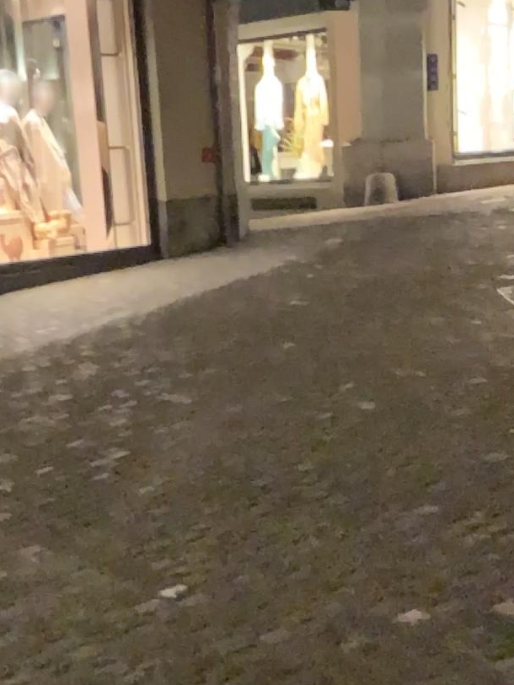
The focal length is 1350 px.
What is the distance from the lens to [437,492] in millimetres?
4481

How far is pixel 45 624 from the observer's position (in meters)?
3.91

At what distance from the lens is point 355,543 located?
4.15m

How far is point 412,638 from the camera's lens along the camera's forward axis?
342cm
